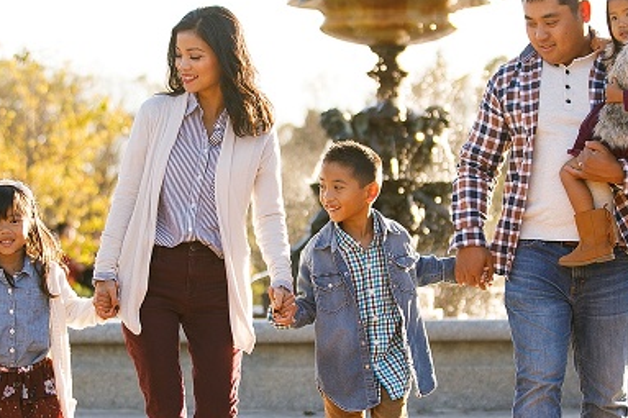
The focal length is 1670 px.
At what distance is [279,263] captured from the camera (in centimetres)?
551

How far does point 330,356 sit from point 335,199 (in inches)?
21.2

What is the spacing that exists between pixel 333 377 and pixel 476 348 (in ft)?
17.8

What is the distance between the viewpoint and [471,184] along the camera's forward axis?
234 inches

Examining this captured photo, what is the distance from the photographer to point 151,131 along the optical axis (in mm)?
5542

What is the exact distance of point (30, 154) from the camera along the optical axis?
35.9 meters

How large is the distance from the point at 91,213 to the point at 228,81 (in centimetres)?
2967

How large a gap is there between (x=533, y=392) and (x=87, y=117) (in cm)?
2956

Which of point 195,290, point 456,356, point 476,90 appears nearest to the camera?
point 195,290

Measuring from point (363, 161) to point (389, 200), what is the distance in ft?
27.6

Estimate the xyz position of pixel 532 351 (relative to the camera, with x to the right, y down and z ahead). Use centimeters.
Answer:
(74, 49, 574)

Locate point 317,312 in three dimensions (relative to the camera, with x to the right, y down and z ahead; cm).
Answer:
(1, 36, 578)

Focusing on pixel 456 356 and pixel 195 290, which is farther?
pixel 456 356

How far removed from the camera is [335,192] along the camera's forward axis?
5.74 meters

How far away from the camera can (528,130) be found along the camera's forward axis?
584cm

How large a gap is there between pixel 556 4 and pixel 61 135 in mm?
30002

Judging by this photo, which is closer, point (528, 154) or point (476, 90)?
point (528, 154)

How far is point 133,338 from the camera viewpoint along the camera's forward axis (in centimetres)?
548

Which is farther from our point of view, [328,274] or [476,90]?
[476,90]

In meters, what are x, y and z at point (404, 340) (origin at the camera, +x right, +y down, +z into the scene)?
(0.31, 0.45, 5.78)

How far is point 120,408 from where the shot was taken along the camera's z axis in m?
11.3

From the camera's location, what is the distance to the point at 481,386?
36.1ft

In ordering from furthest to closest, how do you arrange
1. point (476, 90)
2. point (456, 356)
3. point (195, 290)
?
point (476, 90)
point (456, 356)
point (195, 290)
